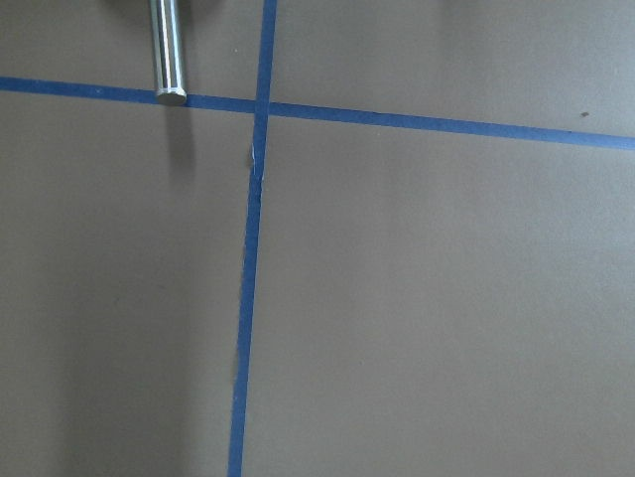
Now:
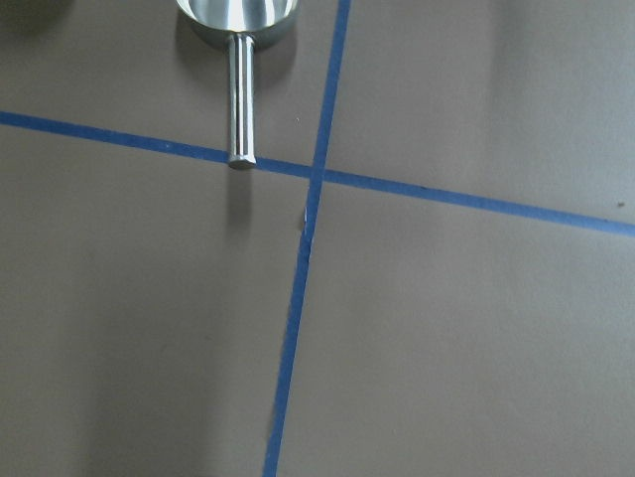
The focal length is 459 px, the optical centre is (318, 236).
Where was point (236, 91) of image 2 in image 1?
[159, 20]
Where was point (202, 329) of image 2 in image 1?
[156, 279]
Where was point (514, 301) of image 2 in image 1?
[478, 224]
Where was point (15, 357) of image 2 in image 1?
out of view
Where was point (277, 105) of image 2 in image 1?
[212, 37]
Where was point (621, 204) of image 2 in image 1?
[585, 113]
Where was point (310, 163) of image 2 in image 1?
[253, 97]
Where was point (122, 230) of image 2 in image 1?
[61, 183]
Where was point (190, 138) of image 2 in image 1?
[122, 80]
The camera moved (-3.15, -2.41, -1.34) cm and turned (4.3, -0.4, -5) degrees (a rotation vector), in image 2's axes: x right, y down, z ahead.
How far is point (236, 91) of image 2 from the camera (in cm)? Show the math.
Match in image 1: (159, 20)
Lens distortion: small
With the camera's turn undone = (159, 20) rotated by (-4.3, 0.4, 5) degrees = (185, 49)
Shift in x = 185 − 236 = -51 px
Pixels from centre = 185 − 318 = -133 px
Depth = (focal length × move right − pixels from centre × move ahead) / shift = (459 × (-3.15) − (-133) × (-1.34)) / (-51) = (-1445.85 − 178.22) / (-51) = -1624.07 / (-51) = 31.8 cm
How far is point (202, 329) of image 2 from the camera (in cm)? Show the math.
Match in image 1: (156, 279)
Lens distortion: small
With the camera's turn undone = (156, 279) rotated by (-4.3, 0.4, 5) degrees = (154, 300)
Shift in x = 154 − 202 = -48 px
Pixels from centre = 154 − 318 = -164 px
Depth = (focal length × move right − pixels from centre × move ahead) / shift = (459 × (-3.15) − (-164) × (-1.34)) / (-48) = (-1445.85 − 219.76) / (-48) = -1665.61 / (-48) = 34.7 cm
